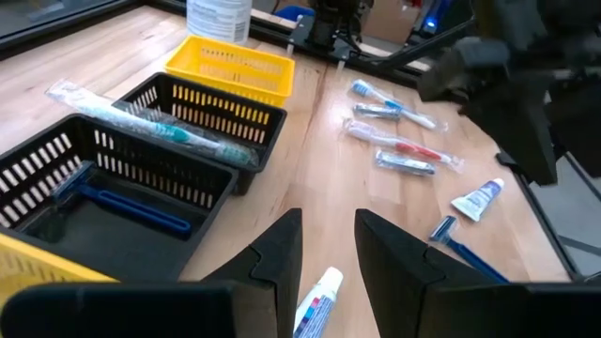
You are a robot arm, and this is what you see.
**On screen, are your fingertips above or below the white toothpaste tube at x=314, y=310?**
In the picture, the fingertips are above the white toothpaste tube at x=314, y=310.

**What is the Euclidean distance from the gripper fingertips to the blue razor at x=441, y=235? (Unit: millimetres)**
Roughly 265 mm.

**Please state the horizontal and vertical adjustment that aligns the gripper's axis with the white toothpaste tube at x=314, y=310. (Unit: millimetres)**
You'd move 2 mm left and 119 mm down.

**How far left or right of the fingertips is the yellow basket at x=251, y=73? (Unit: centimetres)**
Around 8.9 cm left.

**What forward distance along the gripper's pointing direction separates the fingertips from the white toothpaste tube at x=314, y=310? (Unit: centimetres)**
That'd be 8.0 cm.

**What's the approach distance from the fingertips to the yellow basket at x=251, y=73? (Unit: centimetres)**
About 38.1 cm.

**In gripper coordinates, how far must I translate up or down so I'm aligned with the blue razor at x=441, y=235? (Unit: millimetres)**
Move the gripper 122 mm down.

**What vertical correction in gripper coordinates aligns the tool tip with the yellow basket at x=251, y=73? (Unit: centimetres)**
Go 3.8 cm up.

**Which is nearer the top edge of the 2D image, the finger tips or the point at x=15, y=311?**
The finger tips are nearer the top of the 2D image than the point at x=15, y=311.

